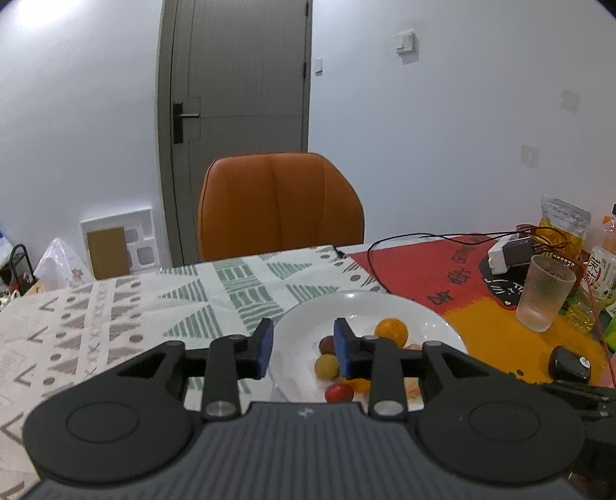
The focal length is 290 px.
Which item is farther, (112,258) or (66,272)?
(112,258)

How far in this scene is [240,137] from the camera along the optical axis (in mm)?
1491

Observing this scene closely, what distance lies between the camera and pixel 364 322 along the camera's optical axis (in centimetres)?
33.0

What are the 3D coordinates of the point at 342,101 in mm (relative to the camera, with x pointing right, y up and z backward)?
(187, 771, -1262)

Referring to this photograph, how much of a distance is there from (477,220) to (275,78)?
133.6 centimetres

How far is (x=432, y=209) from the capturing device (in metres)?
0.918

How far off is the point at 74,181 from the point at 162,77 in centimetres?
74.2

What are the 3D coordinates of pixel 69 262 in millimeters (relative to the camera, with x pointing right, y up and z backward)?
(-1250, -29, -1136)

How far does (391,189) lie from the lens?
1.097m

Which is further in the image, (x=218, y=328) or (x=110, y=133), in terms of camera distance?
(x=110, y=133)

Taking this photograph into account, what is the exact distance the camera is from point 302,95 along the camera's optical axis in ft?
5.023

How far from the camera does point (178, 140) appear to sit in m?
1.348

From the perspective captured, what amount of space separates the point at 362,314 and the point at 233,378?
0.918 ft

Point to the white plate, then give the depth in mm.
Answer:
[296,326], 302 mm

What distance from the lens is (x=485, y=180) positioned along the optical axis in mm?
695

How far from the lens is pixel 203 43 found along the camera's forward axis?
1.160 metres

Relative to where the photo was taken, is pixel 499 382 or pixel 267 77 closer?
pixel 499 382

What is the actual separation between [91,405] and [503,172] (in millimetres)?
880
